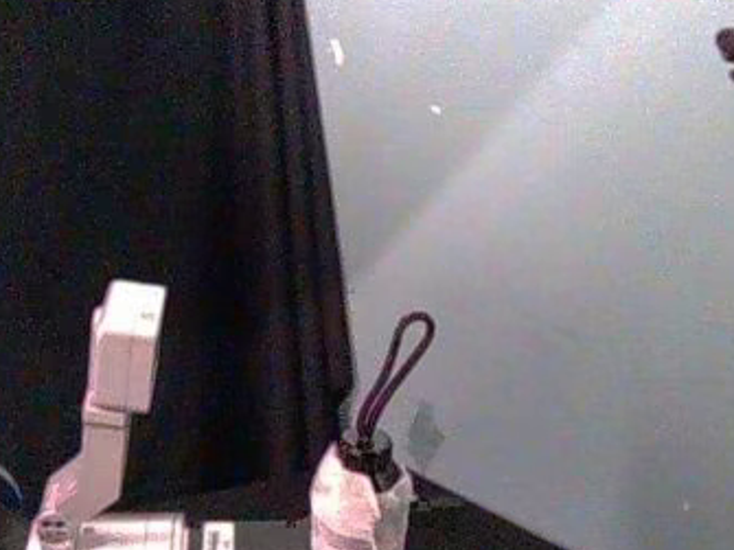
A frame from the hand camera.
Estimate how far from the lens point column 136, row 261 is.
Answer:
Maybe 95.1 centimeters.
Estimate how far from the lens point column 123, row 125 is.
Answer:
Maybe 93.8 centimeters.
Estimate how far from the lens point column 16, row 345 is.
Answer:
Maybe 88.1 centimeters.
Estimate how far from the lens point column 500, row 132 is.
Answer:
Maybe 74.8 centimeters.
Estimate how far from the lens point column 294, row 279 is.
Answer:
Maybe 101.5 centimeters.
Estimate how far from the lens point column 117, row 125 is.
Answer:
Maybe 93.5 centimeters.
